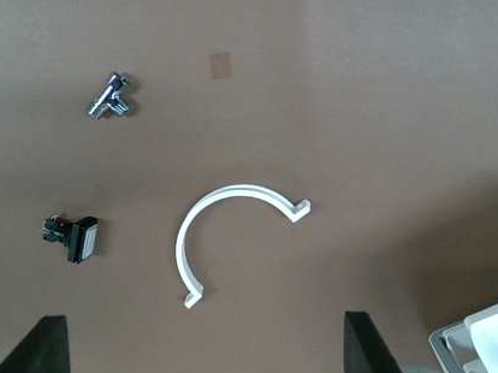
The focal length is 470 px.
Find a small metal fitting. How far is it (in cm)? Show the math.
Location: (110, 99)
Edge pixels: (102, 92), (126, 110)
Size in the image = √((126 - 102)² + (110 - 92)²) = 30 px
Actual size ≈ 3.4 cm
Depth = focal length × actual size / size in the image = 470 × 3.4 / 30 = 53.3 cm
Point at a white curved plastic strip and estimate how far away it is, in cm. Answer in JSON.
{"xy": [295, 212], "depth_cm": 54.9}
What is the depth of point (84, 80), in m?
0.54
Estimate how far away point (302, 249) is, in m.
0.57
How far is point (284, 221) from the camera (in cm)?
56.9
